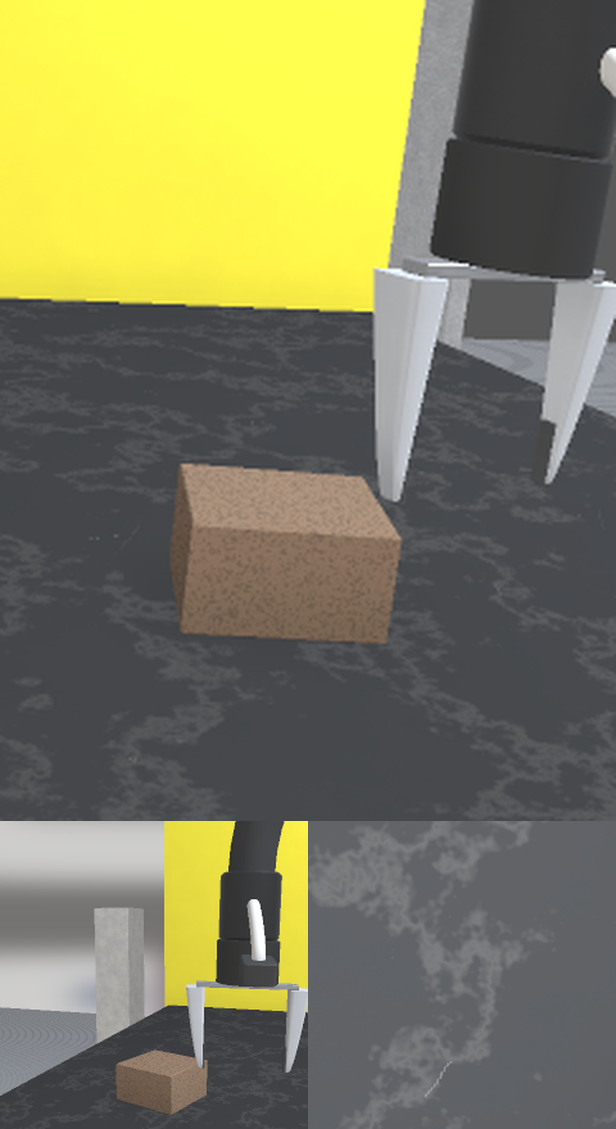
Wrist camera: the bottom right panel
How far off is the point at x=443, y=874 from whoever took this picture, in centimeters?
around 15.8 cm
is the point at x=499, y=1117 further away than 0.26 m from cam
no
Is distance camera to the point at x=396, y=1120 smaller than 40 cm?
yes
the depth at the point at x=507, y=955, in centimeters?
around 16.4 cm
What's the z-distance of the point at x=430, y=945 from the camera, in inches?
around 6.4 in
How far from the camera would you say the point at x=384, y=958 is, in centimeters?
around 16.4 cm
